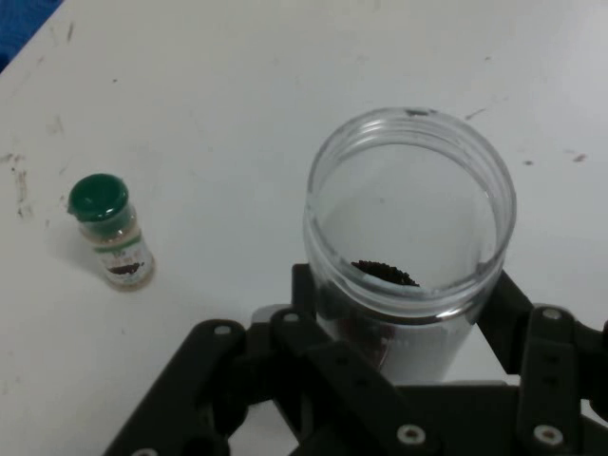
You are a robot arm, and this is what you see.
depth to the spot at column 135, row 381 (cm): 41.0
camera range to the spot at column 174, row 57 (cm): 57.6
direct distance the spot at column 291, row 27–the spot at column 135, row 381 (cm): 38.2
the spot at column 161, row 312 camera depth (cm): 43.7
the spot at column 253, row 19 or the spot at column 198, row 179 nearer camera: spot at column 198, row 179
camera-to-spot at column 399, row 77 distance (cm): 55.7
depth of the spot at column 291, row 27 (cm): 59.6
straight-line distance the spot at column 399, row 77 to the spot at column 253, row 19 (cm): 16.8
